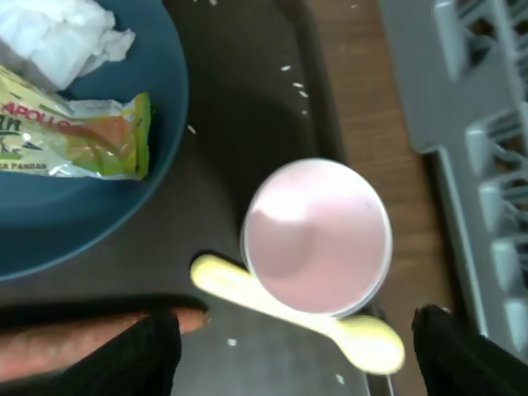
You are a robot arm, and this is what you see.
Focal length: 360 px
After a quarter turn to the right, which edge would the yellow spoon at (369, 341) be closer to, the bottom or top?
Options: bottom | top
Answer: bottom
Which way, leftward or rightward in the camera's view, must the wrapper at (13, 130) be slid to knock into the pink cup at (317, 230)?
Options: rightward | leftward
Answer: rightward
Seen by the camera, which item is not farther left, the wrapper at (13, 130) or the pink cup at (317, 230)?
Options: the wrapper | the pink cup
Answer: the pink cup
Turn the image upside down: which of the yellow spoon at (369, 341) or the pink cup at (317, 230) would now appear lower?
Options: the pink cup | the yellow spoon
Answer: the pink cup
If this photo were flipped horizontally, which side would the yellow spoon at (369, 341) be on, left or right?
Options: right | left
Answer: left
